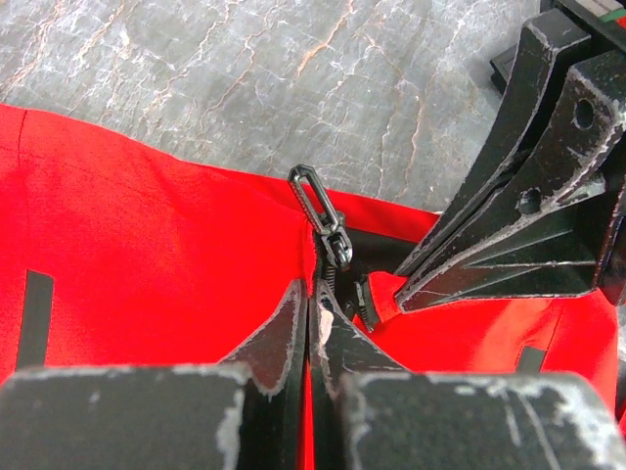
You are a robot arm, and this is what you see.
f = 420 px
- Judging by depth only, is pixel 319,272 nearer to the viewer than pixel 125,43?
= Yes
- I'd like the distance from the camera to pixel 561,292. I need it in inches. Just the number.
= 6.8
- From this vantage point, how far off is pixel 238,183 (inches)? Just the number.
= 10.4
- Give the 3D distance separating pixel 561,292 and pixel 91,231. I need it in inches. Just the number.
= 9.6
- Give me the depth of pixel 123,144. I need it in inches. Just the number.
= 10.0
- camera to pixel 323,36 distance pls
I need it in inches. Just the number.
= 12.1
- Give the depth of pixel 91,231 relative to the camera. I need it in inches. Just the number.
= 9.7
